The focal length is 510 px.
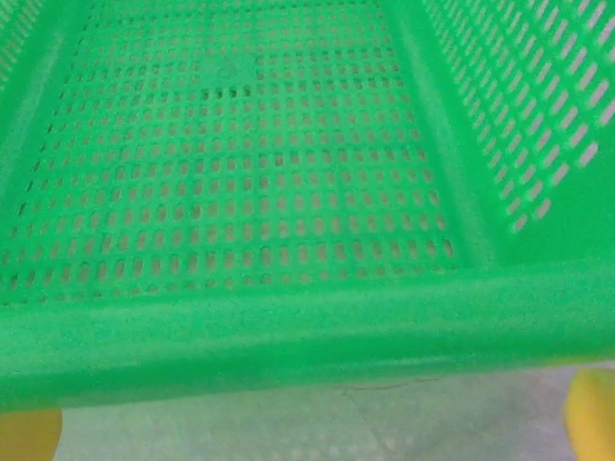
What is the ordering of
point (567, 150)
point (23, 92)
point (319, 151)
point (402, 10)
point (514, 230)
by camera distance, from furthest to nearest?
1. point (402, 10)
2. point (23, 92)
3. point (319, 151)
4. point (514, 230)
5. point (567, 150)

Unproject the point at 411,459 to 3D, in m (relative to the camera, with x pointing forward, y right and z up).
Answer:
(0.151, 0.030, -0.067)

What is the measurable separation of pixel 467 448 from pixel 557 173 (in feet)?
0.29

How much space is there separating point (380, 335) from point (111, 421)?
12.3 centimetres

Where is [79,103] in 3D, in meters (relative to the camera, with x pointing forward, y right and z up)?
(0.243, -0.111, 0.062)

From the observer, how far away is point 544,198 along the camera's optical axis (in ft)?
0.54

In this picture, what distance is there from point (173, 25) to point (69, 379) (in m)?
0.25

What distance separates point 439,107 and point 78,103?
6.78 inches

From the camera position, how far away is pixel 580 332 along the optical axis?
2.83 inches

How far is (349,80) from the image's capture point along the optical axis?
24.5 centimetres

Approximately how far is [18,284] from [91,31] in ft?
0.53

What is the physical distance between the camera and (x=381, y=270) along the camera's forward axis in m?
0.18

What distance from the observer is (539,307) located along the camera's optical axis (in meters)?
0.07

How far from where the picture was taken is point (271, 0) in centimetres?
29.0

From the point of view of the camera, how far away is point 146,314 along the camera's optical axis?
72mm

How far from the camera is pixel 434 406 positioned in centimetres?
16.0

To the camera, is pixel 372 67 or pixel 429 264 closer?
pixel 429 264

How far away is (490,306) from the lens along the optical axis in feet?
0.24

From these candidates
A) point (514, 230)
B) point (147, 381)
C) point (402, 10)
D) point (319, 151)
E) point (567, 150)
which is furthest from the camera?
point (402, 10)

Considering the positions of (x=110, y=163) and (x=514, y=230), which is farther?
(x=110, y=163)

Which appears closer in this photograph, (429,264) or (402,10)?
(429,264)

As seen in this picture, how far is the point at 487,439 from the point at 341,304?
10.7 centimetres

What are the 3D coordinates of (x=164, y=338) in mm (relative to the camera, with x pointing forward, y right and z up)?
(70, -20, -15)
